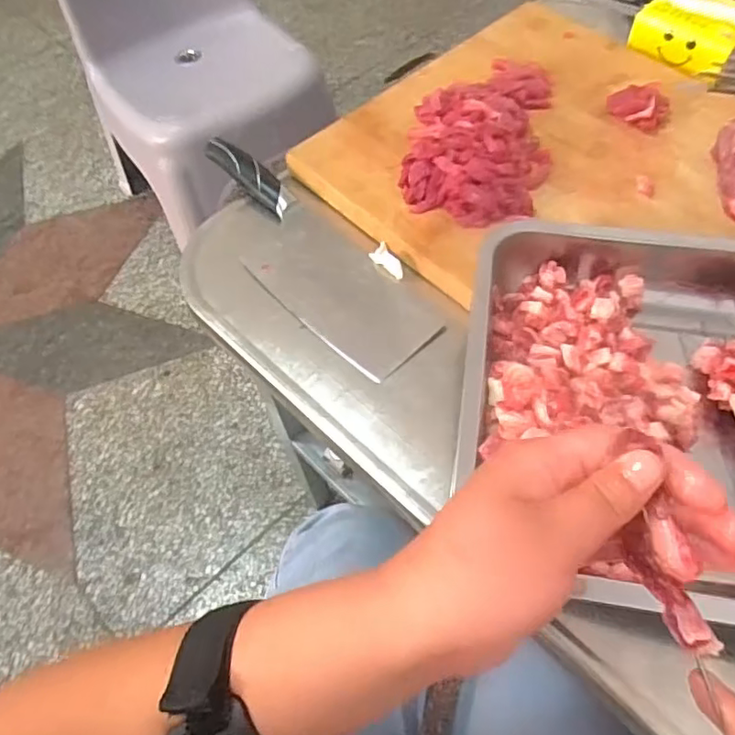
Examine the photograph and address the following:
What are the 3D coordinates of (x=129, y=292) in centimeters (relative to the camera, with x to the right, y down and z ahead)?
(-45.9, -14.4, 113.3)

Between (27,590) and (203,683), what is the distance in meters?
0.809

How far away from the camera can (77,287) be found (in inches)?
45.22

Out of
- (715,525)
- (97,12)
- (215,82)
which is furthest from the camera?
(215,82)

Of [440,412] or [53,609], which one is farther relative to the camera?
[53,609]

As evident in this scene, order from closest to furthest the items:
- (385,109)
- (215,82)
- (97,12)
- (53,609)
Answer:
(385,109), (53,609), (97,12), (215,82)

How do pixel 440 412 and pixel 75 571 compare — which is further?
pixel 75 571

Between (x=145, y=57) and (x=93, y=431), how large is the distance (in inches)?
25.80

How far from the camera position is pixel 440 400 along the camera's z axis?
0.432 m

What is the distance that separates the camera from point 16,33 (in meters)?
1.640

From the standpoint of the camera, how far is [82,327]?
1112mm

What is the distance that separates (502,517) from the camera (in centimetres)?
19.1

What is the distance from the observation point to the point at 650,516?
20.8 cm

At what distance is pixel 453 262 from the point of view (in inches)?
18.42

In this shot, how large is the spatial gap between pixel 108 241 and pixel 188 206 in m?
0.346

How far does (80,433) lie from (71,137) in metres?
0.797

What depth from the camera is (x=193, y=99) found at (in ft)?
3.572

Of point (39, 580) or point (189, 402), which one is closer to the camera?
point (39, 580)

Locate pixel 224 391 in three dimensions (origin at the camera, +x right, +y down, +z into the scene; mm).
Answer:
(-243, 41, 996)

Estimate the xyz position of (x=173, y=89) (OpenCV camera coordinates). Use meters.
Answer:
(-0.354, -0.507, 1.070)

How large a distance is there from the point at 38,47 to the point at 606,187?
169.9 cm

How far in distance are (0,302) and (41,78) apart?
0.747 meters

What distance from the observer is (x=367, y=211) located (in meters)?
0.504
